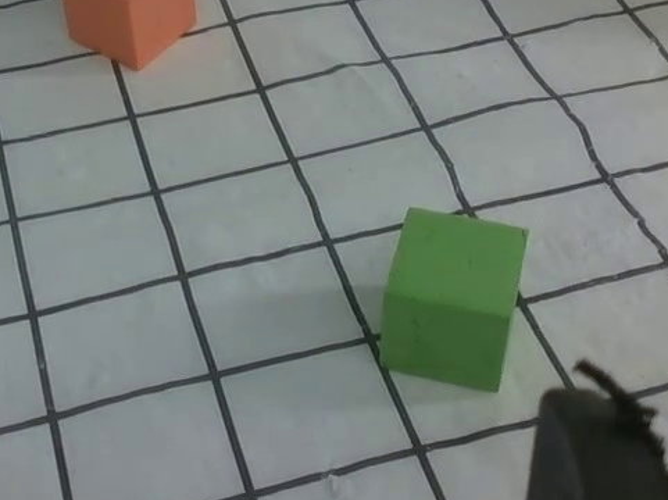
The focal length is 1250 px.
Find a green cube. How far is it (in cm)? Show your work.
Position in the image: (457, 257)
Edge pixels: (434, 379), (466, 217)
Span in the image = sqrt((466 - 434)^2 + (379 - 217)^2) = 165 px
Real span ≈ 4.7 cm
Distance = focal length * real span / span in the image = 1250 * 4.7 / 165 = 35.6 cm
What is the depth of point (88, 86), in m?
0.462
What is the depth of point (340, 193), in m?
0.414
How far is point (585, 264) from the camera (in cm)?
38.5
